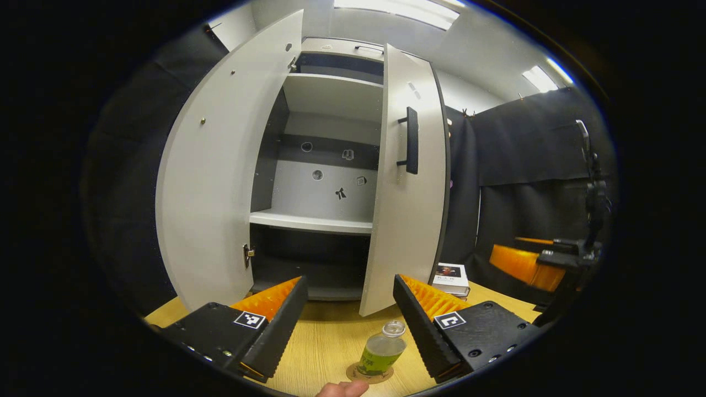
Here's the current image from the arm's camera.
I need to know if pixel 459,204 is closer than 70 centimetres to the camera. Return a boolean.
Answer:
False
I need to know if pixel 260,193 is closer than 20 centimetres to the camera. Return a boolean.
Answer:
False
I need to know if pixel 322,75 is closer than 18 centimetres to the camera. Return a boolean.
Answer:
False
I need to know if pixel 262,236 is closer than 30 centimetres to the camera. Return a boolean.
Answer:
False
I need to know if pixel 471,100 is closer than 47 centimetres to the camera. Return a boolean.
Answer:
False
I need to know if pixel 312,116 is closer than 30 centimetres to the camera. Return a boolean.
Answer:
False
